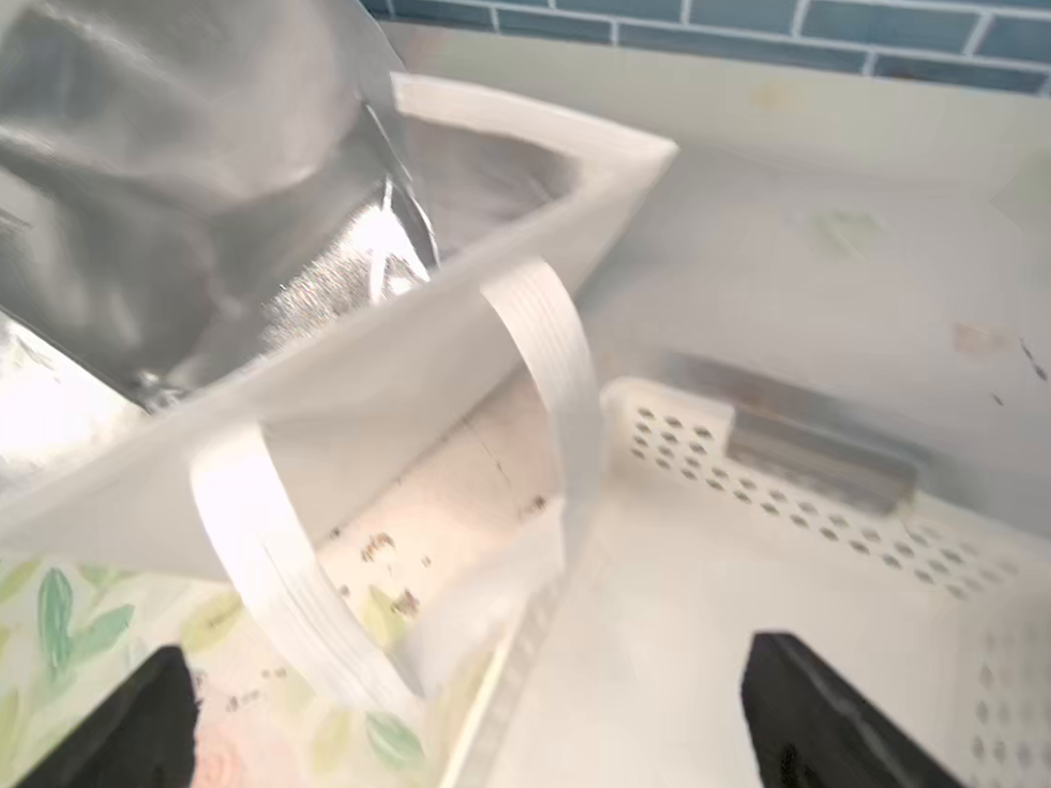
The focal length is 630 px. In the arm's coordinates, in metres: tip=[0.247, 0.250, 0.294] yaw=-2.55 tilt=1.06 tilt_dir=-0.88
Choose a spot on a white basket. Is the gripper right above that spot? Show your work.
White basket: pixel (939, 606)
Where the gripper would land: (562, 728)
Error right in the picture ≈ 0.200 m
Error up in the picture ≈ 0.051 m
Picture right, in the arm's axes = (cos(yaw), sin(yaw)) = (cos(-2.55), sin(-2.55)) = (-0.830, -0.558)
Picture up, in the arm's axes = (-sin(yaw), cos(yaw)) = (0.558, -0.830)
Move = error right × picture right + error up × picture up = 0.200 × (-0.830, -0.558) + 0.051 × (0.558, -0.830) = (-0.138, -0.154) m
New position = tip + move = (0.247, 0.250) + (-0.138, -0.154) = (0.109, 0.096) m
Length of the move = √((-0.138)² + (-0.154)²) = 0.207 m
Lined up (within 0.02 m)? 0.207 ≥ 0.02, so no
